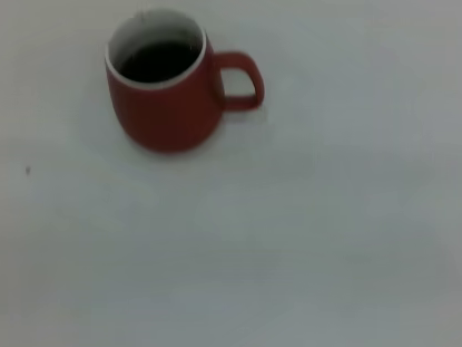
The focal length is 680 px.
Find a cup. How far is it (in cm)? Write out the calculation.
Pixel: (164, 103)
Edge pixels: (137, 13), (212, 132)
Span in the image = √((212 − 137)² + (132 − 13)²) = 141 px
True span ≈ 11.7 cm
Depth = focal length × true span / span in the image = 680 × 11.7 / 141 = 56.4 cm
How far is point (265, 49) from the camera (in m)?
0.630
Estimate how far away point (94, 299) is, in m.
0.521
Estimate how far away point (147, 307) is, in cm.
51.5
